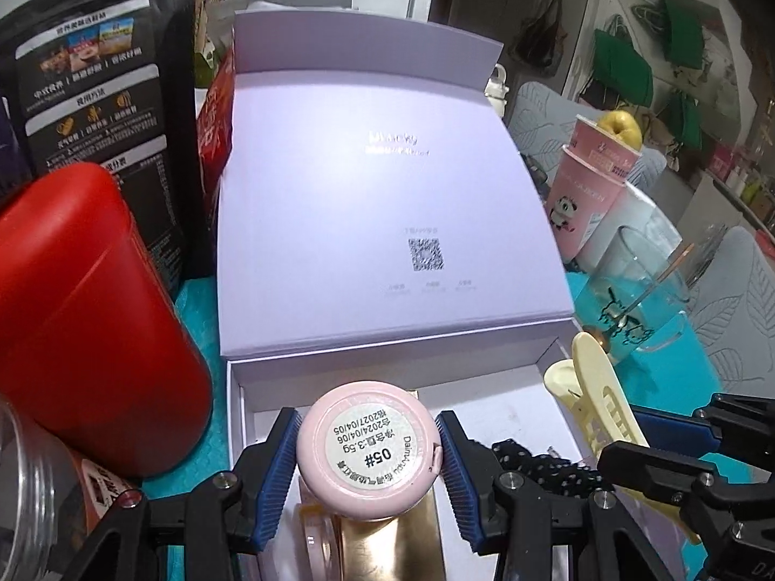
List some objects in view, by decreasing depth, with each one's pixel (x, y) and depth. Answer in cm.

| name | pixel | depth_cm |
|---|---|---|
| pink paper cup | [580, 195] | 27.9 |
| pink paper cup | [603, 150] | 23.2 |
| clear glass mug | [630, 263] | 17.8 |
| black polka dot scrunchie | [557, 476] | 13.2 |

